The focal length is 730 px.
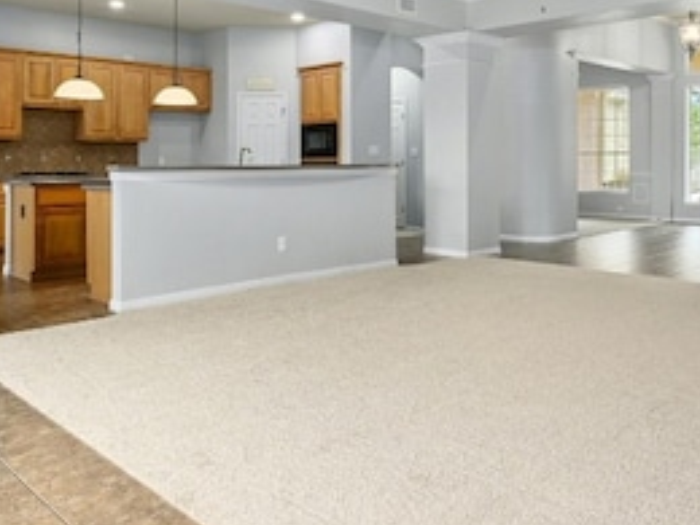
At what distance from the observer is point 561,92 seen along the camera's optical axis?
9.52 metres

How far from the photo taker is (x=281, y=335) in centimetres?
461

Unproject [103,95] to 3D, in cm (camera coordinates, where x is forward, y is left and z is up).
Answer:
(869, 300, 206)

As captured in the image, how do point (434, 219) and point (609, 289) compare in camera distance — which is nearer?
point (609, 289)

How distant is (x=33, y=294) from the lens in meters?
5.99

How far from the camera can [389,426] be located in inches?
122

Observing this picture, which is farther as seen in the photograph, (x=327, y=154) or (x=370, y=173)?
(x=327, y=154)

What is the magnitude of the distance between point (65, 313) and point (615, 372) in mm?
3678

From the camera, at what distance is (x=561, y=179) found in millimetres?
9522

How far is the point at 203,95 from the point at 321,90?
5.48 feet

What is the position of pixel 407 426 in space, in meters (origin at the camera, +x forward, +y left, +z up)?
(3.10, -0.24, -0.65)

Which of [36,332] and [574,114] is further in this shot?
[574,114]

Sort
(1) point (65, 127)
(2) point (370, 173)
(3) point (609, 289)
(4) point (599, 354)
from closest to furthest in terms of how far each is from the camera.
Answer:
(4) point (599, 354) < (3) point (609, 289) < (2) point (370, 173) < (1) point (65, 127)

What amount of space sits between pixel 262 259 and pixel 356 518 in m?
4.11

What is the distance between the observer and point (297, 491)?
2.55 m

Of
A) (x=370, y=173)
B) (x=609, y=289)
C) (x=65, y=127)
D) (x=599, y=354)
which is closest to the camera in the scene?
(x=599, y=354)

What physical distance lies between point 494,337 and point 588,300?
1.44 metres

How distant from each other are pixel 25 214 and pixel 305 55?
4580 millimetres

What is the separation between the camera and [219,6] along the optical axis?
27.2 feet

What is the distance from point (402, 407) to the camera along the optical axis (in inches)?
130

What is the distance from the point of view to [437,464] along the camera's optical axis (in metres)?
2.74

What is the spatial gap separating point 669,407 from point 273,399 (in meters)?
1.74

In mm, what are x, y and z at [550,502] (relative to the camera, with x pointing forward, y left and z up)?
(2451, -642, -744)
